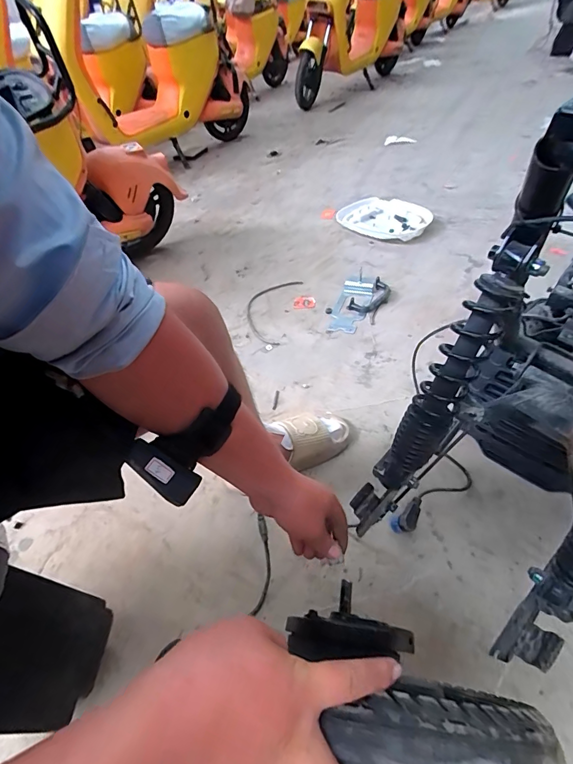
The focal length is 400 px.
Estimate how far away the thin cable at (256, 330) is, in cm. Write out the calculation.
Endpoints: (296, 280), (271, 347)
Actual size ~ 22.3 cm
Size in the image = sqrt((296 - 271)**2 + (347 - 280)**2) = 72 px
Distance from the camera = focal length * actual size / size in the image = 400 * 22.3 / 72 = 123.9 cm
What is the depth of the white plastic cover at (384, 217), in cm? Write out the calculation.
Endpoints: (335, 215), (432, 221)
Actual size ~ 38.3 cm
Size in the image = sqrt((432 - 335)**2 + (221 - 215)**2) = 97 px
Distance from the camera = focal length * actual size / size in the image = 400 * 38.3 / 97 = 157.9 cm
